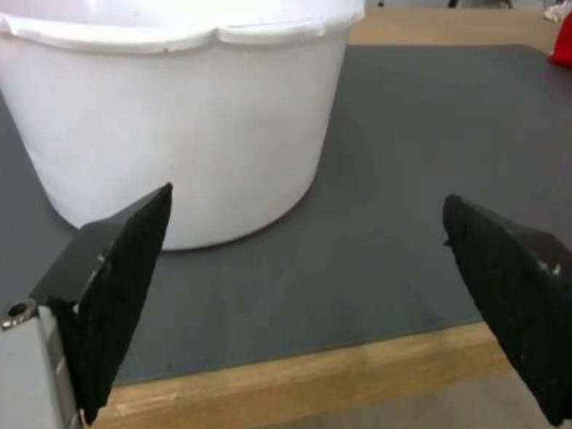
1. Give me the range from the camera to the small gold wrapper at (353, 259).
No small gold wrapper visible.
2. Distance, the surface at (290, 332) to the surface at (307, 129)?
3.3 inches.
